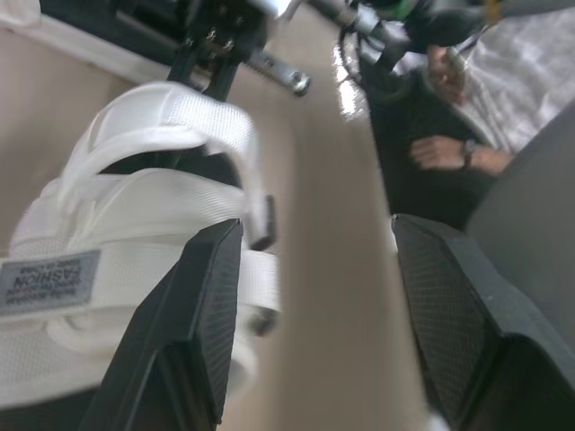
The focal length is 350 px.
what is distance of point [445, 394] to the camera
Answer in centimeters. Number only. 7.3
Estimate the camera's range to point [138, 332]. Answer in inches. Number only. 2.4
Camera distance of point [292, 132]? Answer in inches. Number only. 12.7
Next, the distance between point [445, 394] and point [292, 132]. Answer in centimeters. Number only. 27.5
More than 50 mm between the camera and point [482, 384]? yes
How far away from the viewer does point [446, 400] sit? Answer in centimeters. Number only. 7.3
